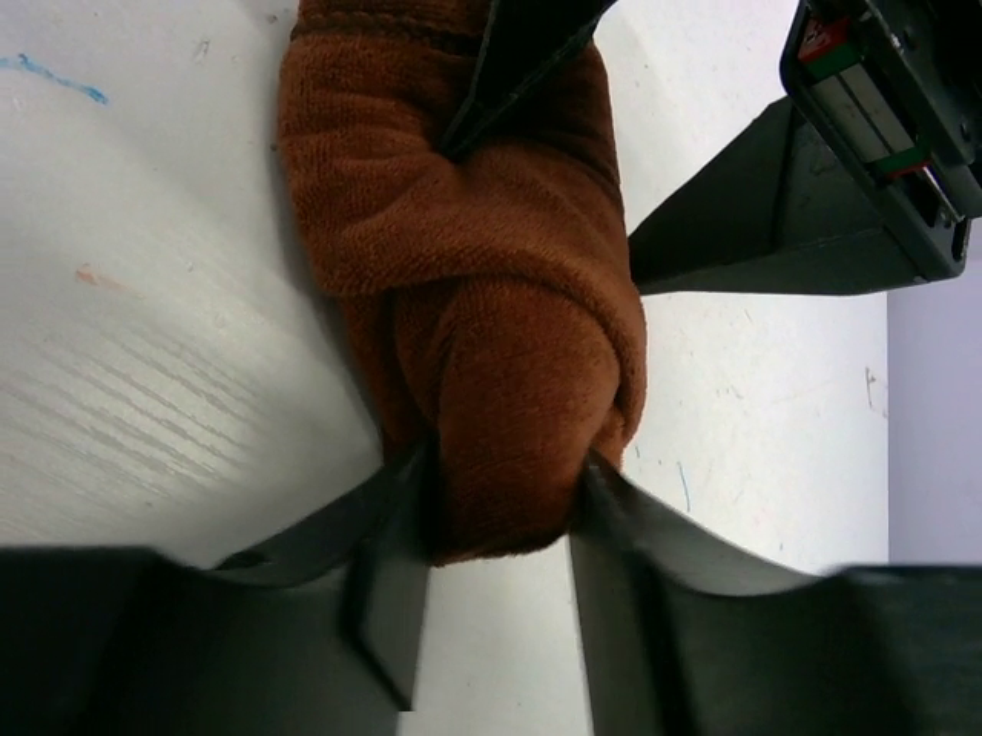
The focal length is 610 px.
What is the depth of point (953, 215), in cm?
11.3
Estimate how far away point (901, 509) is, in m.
0.67
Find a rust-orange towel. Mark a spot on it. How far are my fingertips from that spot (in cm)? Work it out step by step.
Where the fingertips would meet: pixel (497, 450), depth ≈ 14.9 cm
Rust-orange towel: pixel (479, 279), depth ≈ 12.3 cm
Ahead = object depth - fingertip depth = 12.3 - 14.9 = -2.6 cm
Right of the fingertips ≈ -0.3 cm
Down from the fingertips ≈ -3.8 cm
Distance = sqrt(ahead^2 + right^2 + down^2) = sqrt((-2.6)^2 + (-0.3)^2 + (-3.8)^2) = 4.6 cm
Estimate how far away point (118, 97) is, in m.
0.12
